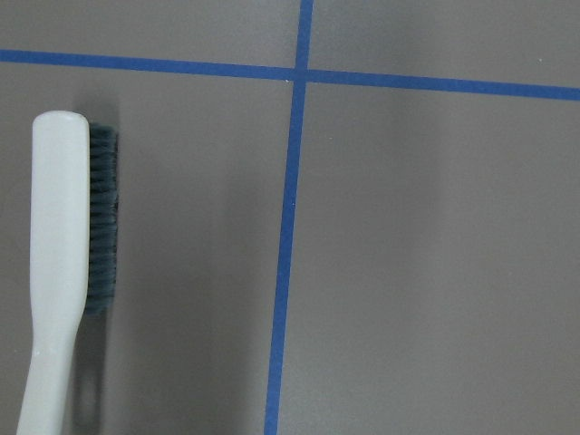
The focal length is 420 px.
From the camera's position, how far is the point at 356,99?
33.1 cm

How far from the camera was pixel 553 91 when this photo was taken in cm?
32.8

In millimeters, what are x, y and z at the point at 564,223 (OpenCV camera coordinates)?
(211, 6, 323)

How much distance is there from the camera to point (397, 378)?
32.1 centimetres

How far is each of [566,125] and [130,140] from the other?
13.57 inches

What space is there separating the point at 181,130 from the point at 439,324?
0.829 feet

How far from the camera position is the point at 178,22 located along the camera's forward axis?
338mm

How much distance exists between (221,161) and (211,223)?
0.162 ft

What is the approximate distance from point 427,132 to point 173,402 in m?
0.289

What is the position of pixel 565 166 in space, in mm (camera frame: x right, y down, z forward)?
(213, -39, 325)

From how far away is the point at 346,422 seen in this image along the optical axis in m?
0.320

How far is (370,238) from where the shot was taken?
0.326 m

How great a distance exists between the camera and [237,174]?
1.087ft

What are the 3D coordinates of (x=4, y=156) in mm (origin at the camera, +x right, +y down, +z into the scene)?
(-232, -48, 338)

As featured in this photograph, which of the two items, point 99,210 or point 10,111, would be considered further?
point 10,111

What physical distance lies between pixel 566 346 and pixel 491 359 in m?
0.058

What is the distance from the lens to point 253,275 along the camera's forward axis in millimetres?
328

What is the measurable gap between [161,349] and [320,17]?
0.291 metres

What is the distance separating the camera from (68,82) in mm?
339
